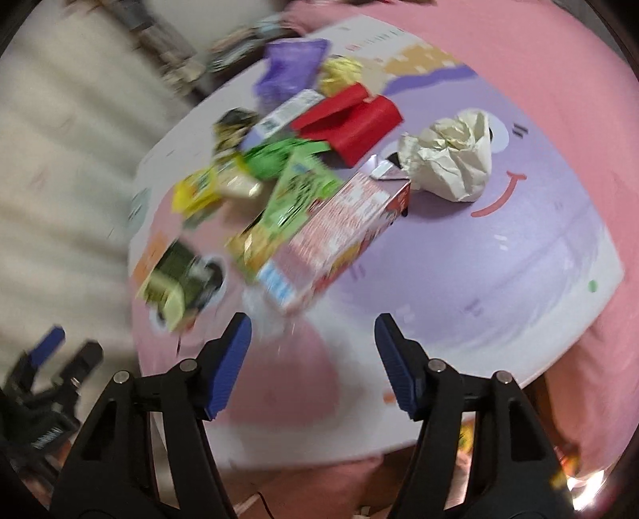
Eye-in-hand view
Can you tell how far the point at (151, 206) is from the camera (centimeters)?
It's roughly 39.9 cm from the lens.
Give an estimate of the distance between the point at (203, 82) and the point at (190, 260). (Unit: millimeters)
Somewhere around 1423 mm.
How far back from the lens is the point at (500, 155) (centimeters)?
Its depth is about 17.7 cm.
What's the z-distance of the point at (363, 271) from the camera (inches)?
Roughly 8.1 in.
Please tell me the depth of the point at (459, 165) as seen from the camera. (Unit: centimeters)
Somewhere near 14.8 cm.
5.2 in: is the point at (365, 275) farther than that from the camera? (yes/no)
Yes.
